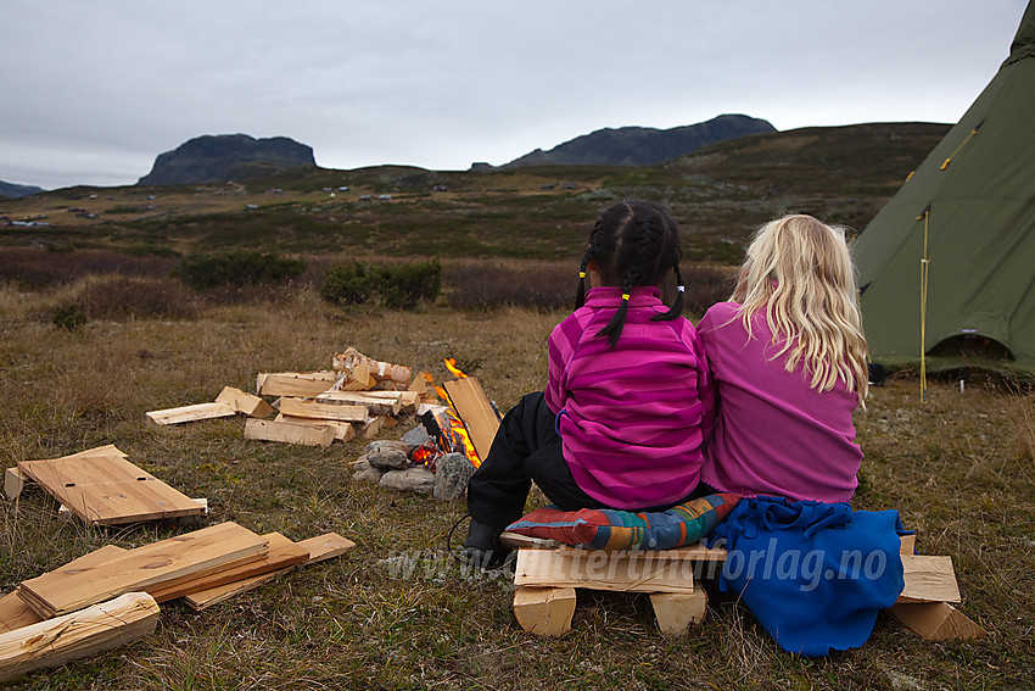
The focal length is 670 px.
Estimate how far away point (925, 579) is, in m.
2.400
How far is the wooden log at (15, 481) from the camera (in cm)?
361.9
